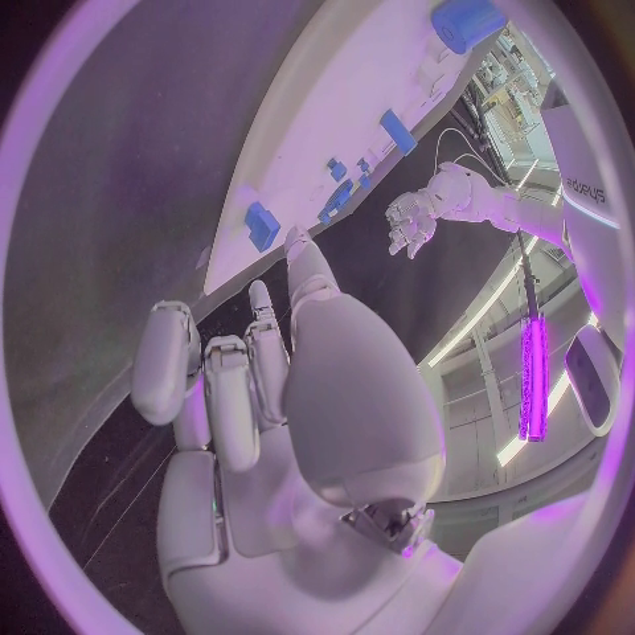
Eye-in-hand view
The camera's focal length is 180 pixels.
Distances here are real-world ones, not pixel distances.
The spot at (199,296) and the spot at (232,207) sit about 101 millimeters from each other.
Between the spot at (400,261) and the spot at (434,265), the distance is 266 millimeters.
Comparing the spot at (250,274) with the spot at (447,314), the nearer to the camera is the spot at (250,274).
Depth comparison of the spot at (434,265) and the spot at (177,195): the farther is the spot at (434,265).
